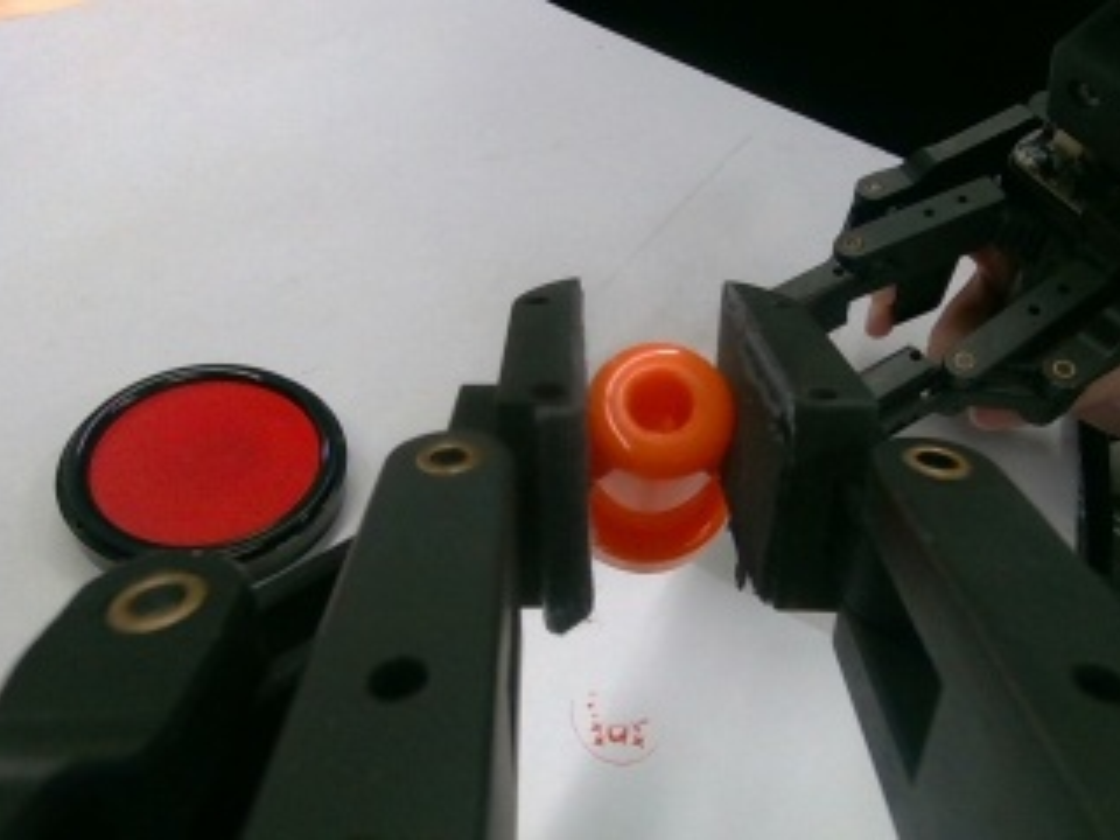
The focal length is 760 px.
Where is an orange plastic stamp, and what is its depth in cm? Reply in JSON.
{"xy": [656, 393], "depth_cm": 9.9}
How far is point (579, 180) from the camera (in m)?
0.36
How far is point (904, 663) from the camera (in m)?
0.07
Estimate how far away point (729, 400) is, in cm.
9.9
